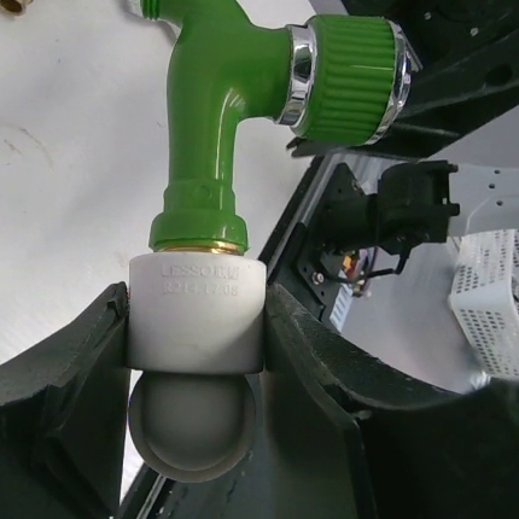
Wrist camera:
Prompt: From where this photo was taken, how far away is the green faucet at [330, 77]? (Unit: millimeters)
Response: 135 mm

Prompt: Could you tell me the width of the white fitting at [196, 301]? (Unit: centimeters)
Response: 3.3 cm

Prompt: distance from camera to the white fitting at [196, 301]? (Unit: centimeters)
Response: 11.4 cm

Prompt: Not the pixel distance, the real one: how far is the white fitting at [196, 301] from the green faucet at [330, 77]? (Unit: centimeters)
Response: 7.5 cm

